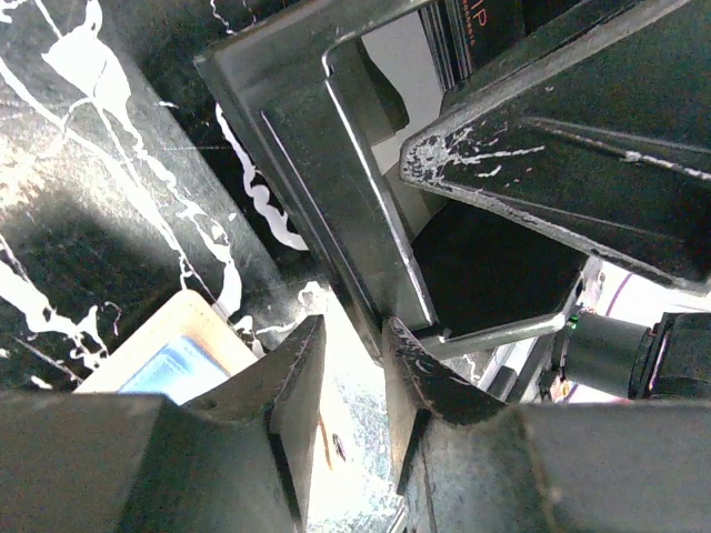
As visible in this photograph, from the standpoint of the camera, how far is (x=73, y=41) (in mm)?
99

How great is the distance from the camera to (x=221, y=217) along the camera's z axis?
0.440ft

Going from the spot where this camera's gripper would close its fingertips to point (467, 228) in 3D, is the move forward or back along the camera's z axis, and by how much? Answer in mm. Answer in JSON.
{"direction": "forward", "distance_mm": 41}

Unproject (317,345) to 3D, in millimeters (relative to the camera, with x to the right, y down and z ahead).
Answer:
(-11, 22, 125)

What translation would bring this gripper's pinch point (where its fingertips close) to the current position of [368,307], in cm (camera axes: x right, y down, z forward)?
(0.6, -0.7, -0.4)

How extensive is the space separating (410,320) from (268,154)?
0.075 meters

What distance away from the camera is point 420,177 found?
0.392 feet

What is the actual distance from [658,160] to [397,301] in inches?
3.19

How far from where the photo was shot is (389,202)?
12.4cm

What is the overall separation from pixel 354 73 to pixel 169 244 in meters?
0.087

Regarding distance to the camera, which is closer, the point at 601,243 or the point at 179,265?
the point at 601,243

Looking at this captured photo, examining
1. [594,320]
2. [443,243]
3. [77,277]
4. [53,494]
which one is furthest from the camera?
[594,320]

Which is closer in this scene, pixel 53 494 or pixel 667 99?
pixel 53 494

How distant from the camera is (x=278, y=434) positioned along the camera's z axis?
0.065m

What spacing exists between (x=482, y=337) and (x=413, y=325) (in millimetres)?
24

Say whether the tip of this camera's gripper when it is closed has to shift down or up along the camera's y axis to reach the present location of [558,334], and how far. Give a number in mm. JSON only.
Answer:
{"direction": "down", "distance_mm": 35}

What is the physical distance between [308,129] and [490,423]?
0.281 ft

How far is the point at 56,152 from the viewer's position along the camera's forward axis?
0.101 m

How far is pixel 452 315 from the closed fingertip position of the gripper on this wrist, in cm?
3.8

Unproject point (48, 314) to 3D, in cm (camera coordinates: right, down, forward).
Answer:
(-7.6, 1.1, 10.6)

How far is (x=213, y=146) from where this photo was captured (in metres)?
0.128

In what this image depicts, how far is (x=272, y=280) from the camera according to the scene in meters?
0.153

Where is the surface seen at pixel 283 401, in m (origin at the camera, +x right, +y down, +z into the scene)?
(-0.013, 0.023, 0.076)

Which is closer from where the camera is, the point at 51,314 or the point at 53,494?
the point at 53,494

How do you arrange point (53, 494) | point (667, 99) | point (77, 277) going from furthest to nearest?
1. point (77, 277)
2. point (667, 99)
3. point (53, 494)

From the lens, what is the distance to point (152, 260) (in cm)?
12.1

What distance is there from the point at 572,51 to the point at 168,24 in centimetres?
10.0
